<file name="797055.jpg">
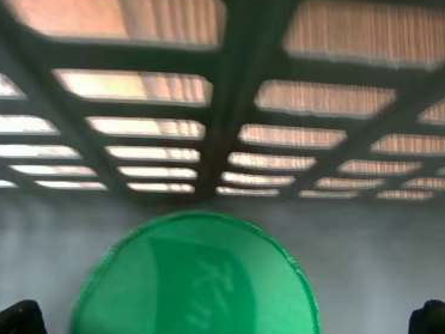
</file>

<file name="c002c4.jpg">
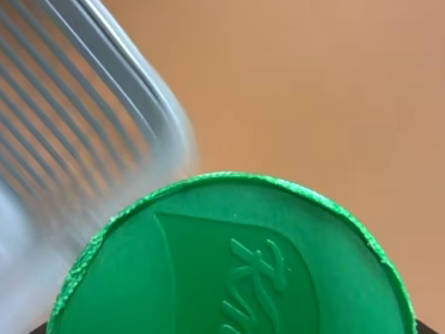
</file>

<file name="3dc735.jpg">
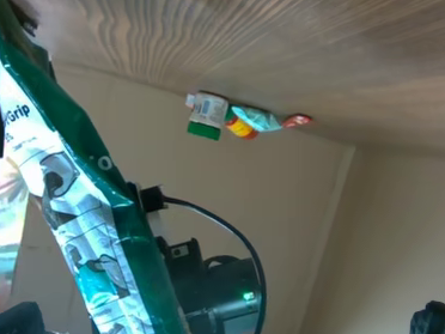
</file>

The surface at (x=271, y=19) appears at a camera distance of 0.253 m.
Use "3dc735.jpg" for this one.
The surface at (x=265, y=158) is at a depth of 1.004 m.
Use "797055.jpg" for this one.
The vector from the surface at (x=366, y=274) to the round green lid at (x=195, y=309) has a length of 0.117 m.
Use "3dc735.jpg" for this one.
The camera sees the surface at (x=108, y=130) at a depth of 0.934 m.
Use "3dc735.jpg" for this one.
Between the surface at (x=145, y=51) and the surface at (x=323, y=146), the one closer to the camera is the surface at (x=145, y=51).
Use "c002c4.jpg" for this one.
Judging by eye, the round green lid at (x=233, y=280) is 0.068 m from the camera.
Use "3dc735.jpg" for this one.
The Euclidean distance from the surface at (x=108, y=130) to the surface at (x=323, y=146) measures 0.545 m.
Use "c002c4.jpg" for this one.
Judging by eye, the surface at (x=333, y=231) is 0.071 m from the camera.
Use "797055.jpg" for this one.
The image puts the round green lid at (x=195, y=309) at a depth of 0.106 m.
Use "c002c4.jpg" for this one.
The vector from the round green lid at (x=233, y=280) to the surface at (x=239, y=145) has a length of 0.575 m.
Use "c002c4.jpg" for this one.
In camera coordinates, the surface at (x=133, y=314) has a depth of 0.066 m.
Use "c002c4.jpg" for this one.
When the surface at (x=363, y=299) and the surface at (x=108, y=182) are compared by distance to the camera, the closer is the surface at (x=363, y=299).
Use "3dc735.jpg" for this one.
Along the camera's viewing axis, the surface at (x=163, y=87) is 0.875 m out.
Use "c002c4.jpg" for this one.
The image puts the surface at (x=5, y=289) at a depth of 0.404 m.
